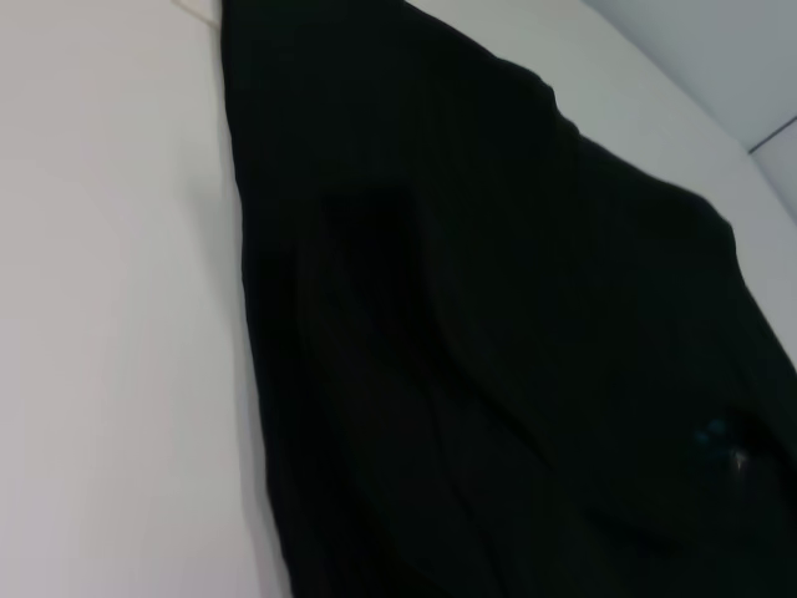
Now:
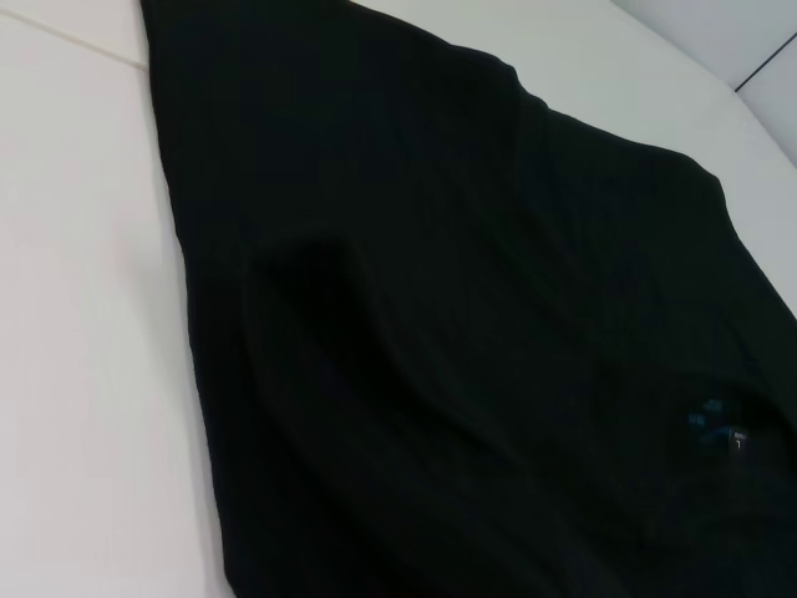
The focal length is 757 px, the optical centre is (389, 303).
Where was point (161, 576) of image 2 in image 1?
[204, 482]
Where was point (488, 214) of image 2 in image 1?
[519, 217]
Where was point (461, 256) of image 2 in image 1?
[492, 249]
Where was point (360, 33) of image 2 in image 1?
[413, 31]
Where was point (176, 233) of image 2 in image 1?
[235, 178]
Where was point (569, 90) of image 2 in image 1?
[598, 120]
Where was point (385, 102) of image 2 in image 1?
[431, 98]
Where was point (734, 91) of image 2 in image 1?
[747, 152]
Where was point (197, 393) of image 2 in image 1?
[246, 325]
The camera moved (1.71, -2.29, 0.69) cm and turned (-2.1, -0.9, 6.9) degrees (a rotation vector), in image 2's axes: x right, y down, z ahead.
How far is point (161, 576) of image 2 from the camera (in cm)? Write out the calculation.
Match in image 1: (204, 482)
Lens distortion: small
Without the rotation = (204, 482) rotated by (2.1, 0.9, -6.9) degrees = (239, 472)
Parallax in y = 472 - 576 = -104 px
Pixels from centre = 472 - 303 = 169 px
Depth = (focal length × move down - pixels from centre × move ahead) / parallax = (757 × (-2.29) - 169 × 0.69) / (-104) = (-1733.53 - 116.61) / (-104) = -1850.14 / (-104) = 17.8 cm
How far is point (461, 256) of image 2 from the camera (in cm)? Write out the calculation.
Match in image 1: (492, 249)
Lens distortion: small
Without the rotation = (492, 249) rotated by (2.1, 0.9, -6.9) degrees = (496, 208)
Parallax in y = 208 - 256 = -48 px
Pixels from centre = 208 - 303 = -95 px
Depth = (focal length × move down - pixels from centre × move ahead) / parallax = (757 × (-2.29) - (-95) × 0.69) / (-48) = (-1733.53 - (-65.55)) / (-48) = -1667.98 / (-48) = 34.7 cm
